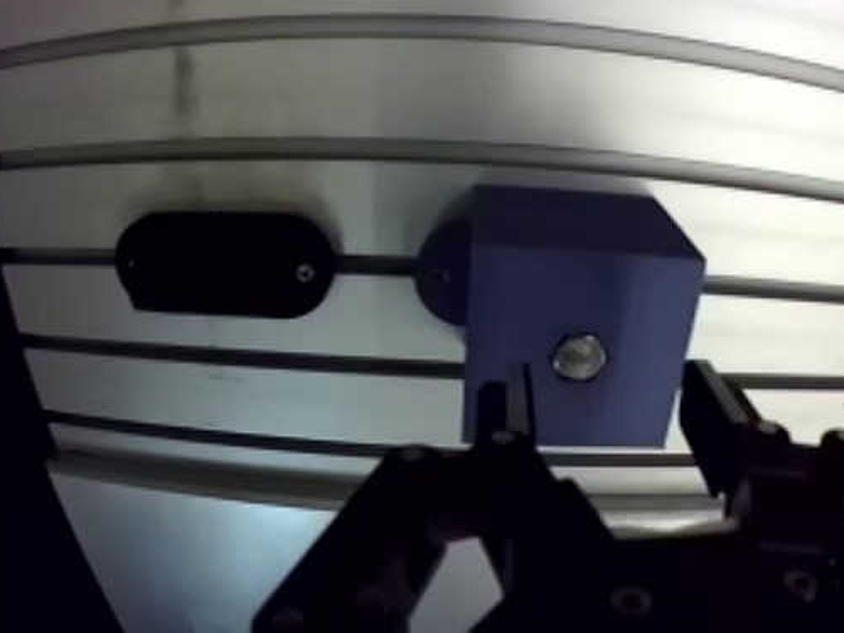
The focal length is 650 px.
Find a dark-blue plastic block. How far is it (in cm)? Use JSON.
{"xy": [576, 287], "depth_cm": 20.0}
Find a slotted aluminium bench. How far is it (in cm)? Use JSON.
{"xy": [827, 202], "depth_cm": 25.9}
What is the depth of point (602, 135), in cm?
24.6
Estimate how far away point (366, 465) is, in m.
0.322
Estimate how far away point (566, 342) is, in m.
0.208
